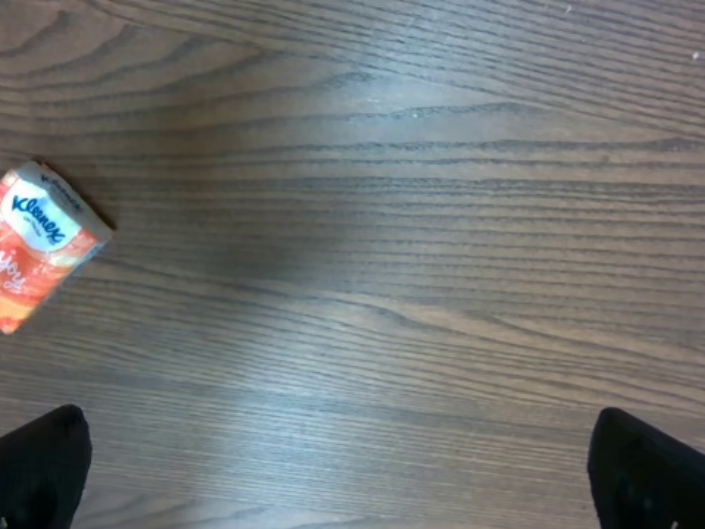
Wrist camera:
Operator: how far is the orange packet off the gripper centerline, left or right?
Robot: left by 14.6 cm
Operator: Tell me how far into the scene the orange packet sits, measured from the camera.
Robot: around 23.0 cm
